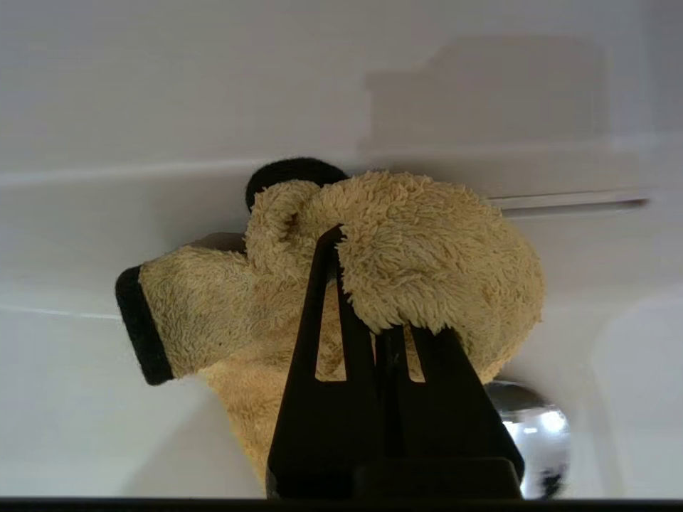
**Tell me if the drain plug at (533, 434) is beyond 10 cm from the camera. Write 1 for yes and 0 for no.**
1

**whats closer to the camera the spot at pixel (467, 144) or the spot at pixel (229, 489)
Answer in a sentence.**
Looking at the spot at pixel (467, 144) and the spot at pixel (229, 489), what sits nearer the lens is the spot at pixel (467, 144).

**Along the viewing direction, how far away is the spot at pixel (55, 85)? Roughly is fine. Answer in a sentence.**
The picture puts the spot at pixel (55, 85) at a depth of 17 cm.

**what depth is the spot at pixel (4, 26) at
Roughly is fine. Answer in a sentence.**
In camera coordinates, the spot at pixel (4, 26) has a depth of 18 cm.

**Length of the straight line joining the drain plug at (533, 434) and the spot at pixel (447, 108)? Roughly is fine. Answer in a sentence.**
A straight line from the drain plug at (533, 434) to the spot at pixel (447, 108) would be 15 cm long.

